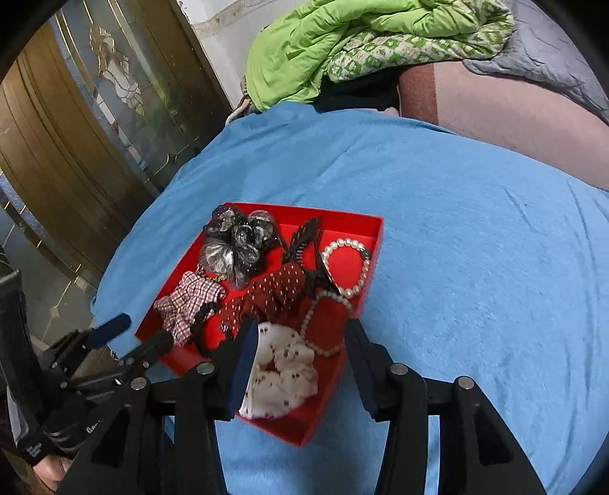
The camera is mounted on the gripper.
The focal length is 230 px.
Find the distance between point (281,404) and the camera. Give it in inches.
5.7

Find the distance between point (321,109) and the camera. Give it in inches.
21.0

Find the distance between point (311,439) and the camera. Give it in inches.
6.3

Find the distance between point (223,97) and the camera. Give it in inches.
35.4

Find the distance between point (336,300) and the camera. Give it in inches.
9.1

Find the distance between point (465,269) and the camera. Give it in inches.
8.3

